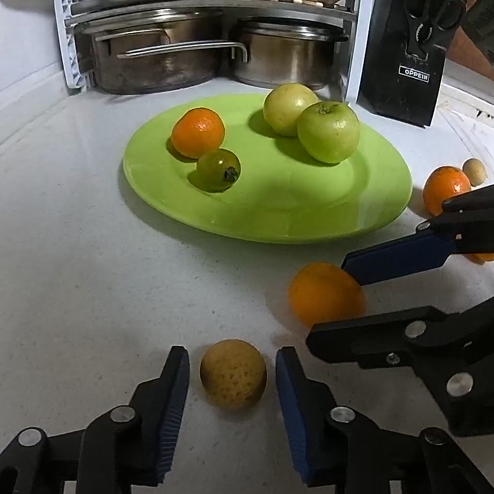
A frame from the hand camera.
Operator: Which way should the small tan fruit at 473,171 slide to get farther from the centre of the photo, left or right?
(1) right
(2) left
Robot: (1) right
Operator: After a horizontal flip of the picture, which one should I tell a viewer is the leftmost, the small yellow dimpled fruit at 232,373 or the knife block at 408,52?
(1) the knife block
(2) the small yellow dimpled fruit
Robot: (1) the knife block
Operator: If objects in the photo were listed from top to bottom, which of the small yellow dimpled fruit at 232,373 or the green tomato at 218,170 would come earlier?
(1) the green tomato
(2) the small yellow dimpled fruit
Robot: (1) the green tomato
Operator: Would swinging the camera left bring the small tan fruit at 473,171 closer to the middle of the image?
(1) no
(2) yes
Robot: (1) no
